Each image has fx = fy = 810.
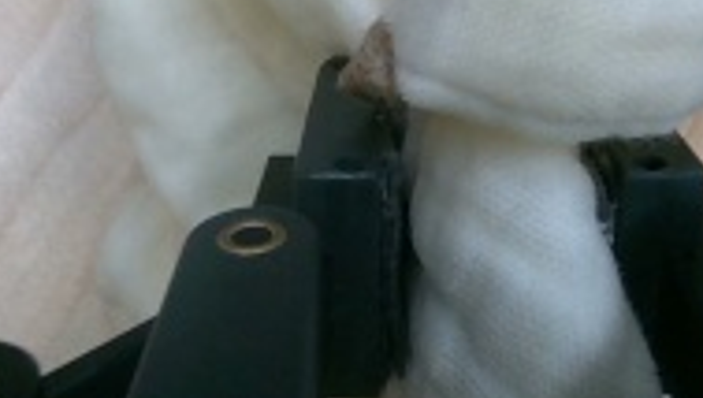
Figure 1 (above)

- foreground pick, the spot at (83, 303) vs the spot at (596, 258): spot at (596, 258)
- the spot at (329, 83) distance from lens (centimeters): 9.8
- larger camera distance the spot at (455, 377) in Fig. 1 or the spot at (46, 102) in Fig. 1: spot at (46, 102) in Fig. 1
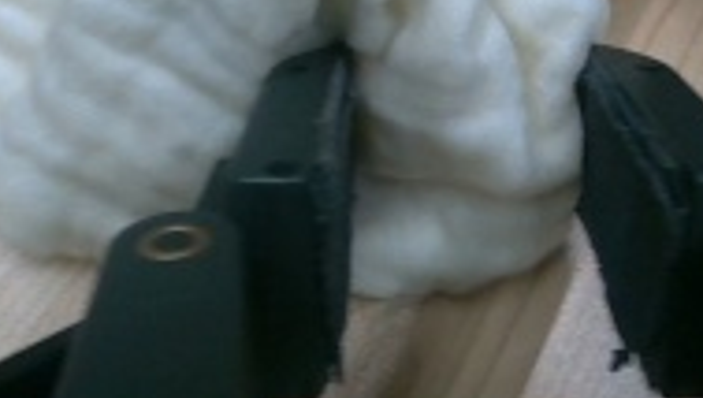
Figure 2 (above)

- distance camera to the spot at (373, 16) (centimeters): 8.5
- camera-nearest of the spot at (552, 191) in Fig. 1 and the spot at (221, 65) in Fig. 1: spot at (552, 191) in Fig. 1
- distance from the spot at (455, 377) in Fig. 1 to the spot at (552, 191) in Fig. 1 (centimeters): 2.1
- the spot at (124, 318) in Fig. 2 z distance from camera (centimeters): 6.3
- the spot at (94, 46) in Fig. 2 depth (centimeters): 8.8
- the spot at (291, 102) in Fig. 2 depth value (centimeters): 8.1
